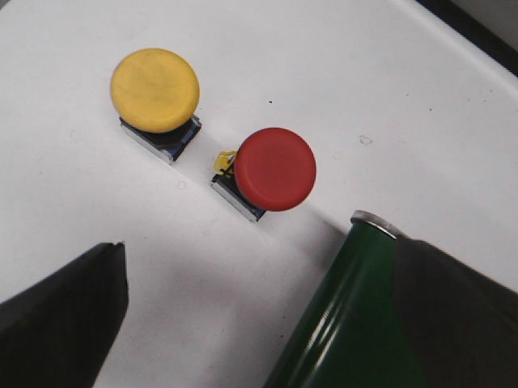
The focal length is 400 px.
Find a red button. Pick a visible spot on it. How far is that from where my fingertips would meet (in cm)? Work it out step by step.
Where the fingertips would meet: at (258, 290), depth ≈ 11.6 cm
Red button: at (273, 165), depth ≈ 18.1 cm
Ahead = object depth - fingertip depth = 18.1 - 11.6 = 6.5 cm
Right of the fingertips ≈ 0.7 cm
Down from the fingertips ≈ -3.9 cm
Distance = √(ahead² + right² + down²) = √(6.5² + 0.7² + (-3.9)²) = 7.6 cm
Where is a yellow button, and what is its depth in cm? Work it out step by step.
Pixel: (155, 88)
Opposite edges: (111, 90), (198, 90)
Size in pixels = 198 - 111 = 87 px
Actual size ≈ 3.7 cm
Distance = focal length × actual size / size in pixels = 400 × 3.7 / 87 = 17.0 cm
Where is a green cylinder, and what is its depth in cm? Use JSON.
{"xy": [348, 343], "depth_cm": 17.9}
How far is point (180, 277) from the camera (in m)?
0.236
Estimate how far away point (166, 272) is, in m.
0.235
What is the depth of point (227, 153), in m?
0.216
